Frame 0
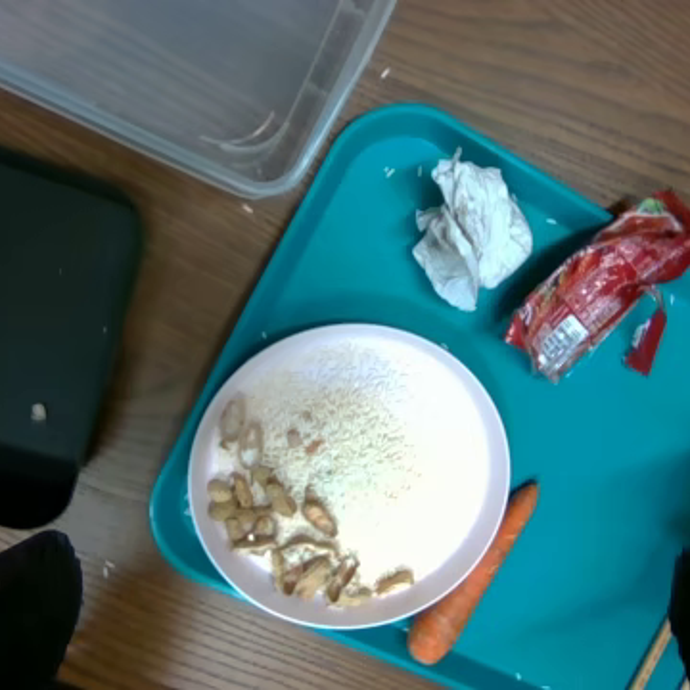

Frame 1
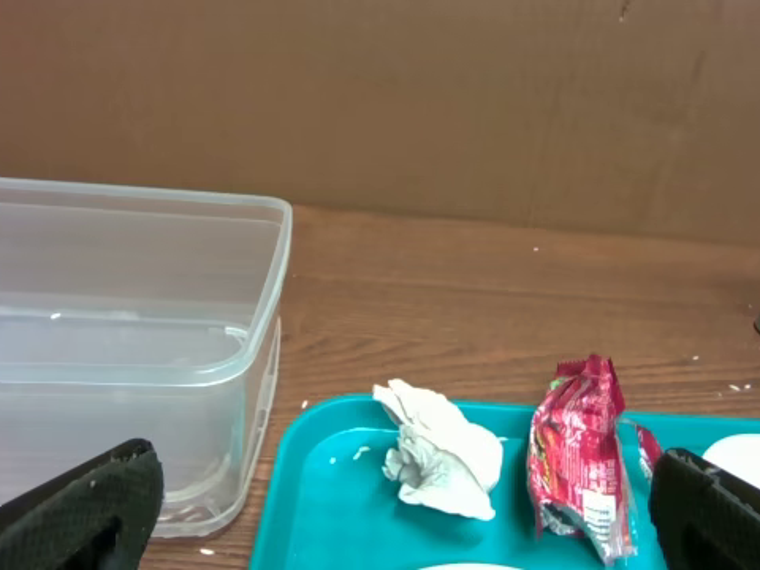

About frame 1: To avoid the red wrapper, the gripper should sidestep left.
